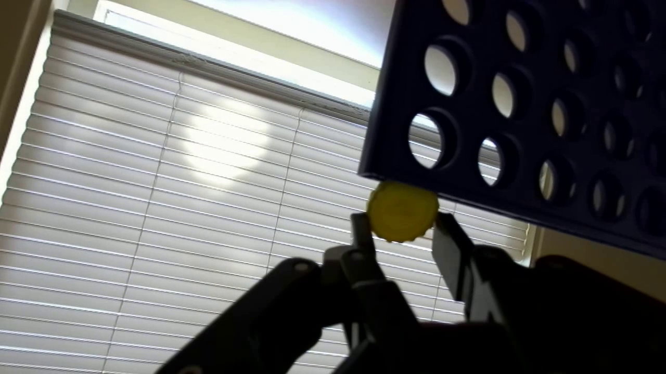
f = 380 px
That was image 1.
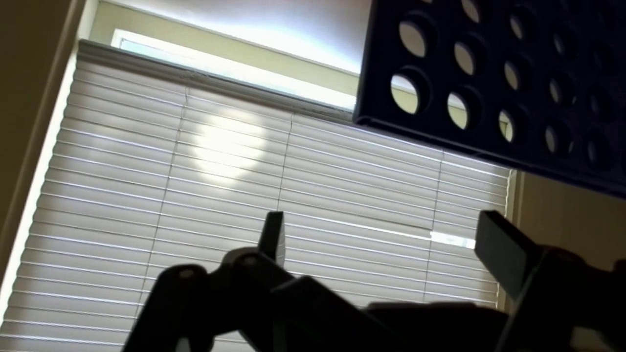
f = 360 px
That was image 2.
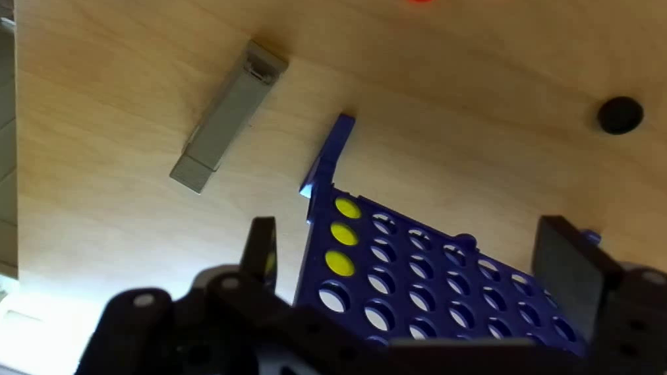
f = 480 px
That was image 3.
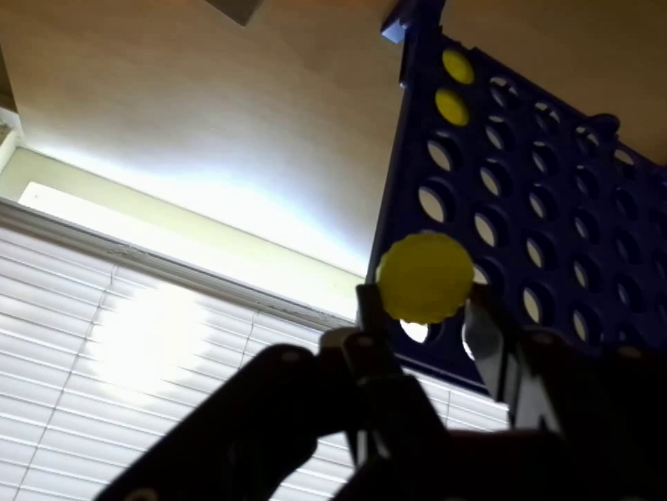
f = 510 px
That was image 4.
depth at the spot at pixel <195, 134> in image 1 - 582 mm.
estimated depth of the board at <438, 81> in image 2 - 192 mm.
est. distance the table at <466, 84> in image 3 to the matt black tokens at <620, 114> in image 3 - 121 mm.
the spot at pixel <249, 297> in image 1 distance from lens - 103 mm.
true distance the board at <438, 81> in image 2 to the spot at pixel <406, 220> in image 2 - 550 mm.
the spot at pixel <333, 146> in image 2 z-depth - 686 mm.
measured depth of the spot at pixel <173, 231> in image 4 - 710 mm.
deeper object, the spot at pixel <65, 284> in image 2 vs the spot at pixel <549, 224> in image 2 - The spot at pixel <549, 224> in image 2.
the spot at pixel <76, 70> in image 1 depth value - 538 mm.
